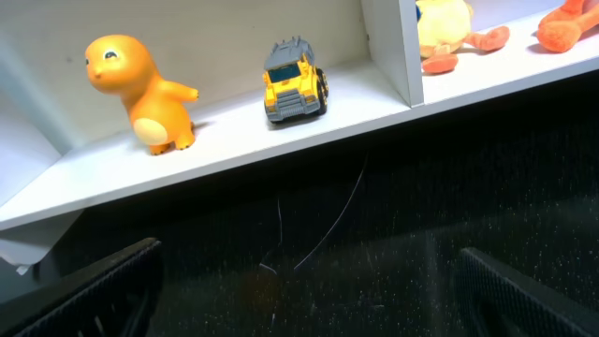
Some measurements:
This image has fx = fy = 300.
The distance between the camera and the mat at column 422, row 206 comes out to 11.7 inches.
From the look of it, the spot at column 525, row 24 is 13.9 inches from the camera.
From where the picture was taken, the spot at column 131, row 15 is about 16.4 inches away.
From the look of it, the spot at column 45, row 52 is 17.6 inches from the camera.
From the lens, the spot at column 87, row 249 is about 16.6 inches away.
